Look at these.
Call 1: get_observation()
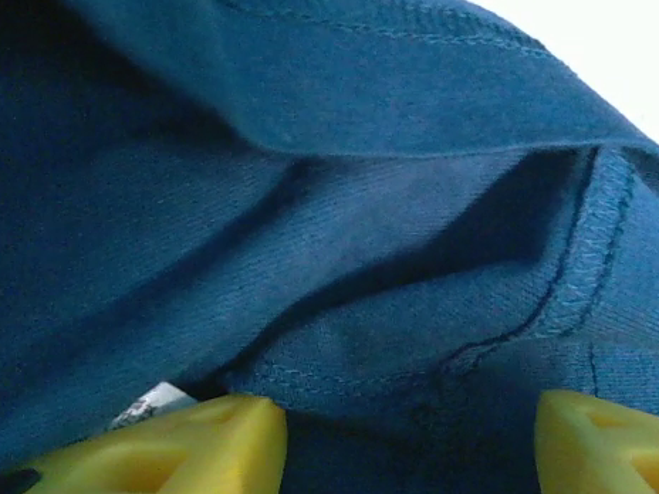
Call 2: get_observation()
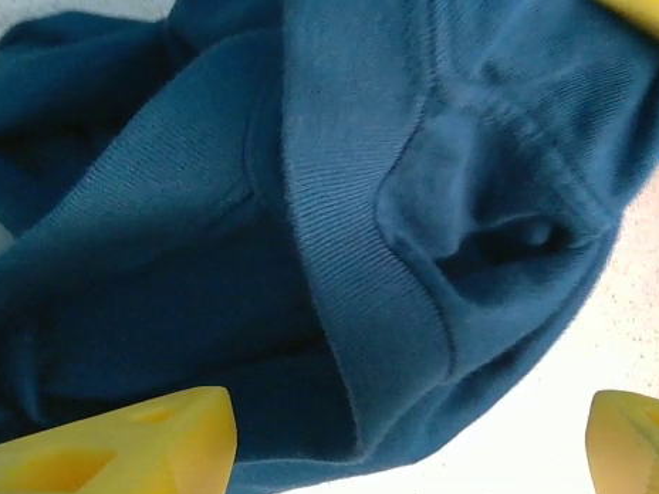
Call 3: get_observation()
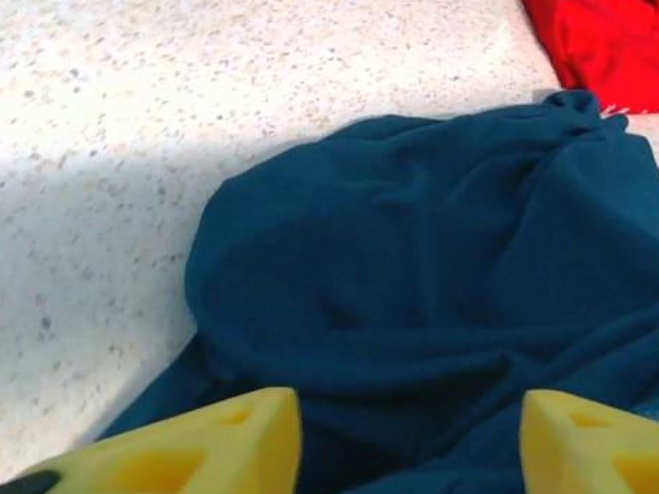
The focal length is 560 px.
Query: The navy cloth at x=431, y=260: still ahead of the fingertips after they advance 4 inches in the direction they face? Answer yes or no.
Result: Yes
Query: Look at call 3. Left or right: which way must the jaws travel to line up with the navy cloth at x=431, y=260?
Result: right
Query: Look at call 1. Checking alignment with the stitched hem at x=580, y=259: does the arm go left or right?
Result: right
